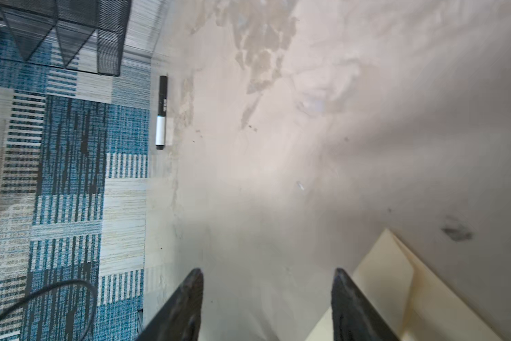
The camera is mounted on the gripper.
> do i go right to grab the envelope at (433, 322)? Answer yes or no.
yes
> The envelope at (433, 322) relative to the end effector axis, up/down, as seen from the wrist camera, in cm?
down: 0.4 cm
